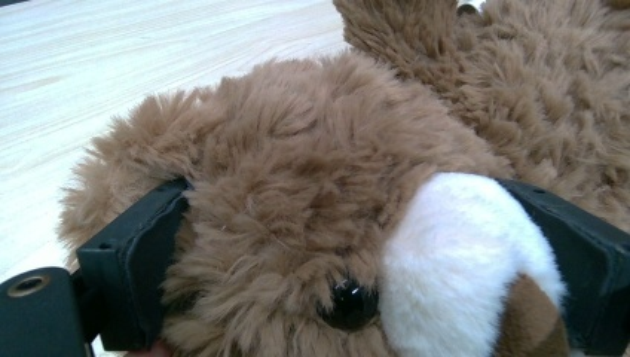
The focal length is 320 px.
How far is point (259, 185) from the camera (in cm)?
7.9
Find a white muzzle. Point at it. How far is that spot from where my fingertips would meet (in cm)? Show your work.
Where the fingertips would meet: pixel (342, 200), depth: about 11.4 cm
White muzzle: pixel (459, 252), depth: about 6.4 cm
Forward = object depth - fingertip depth = 6.4 - 11.4 = -5.0 cm
Right of the fingertips: about 1.9 cm
Down from the fingertips: about 0.7 cm
Distance = sqrt(forward^2 + right^2 + down^2) = sqrt((-5.0)^2 + 1.9^2 + 0.7^2) = 5.4 cm
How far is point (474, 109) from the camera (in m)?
0.12
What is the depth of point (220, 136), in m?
0.09
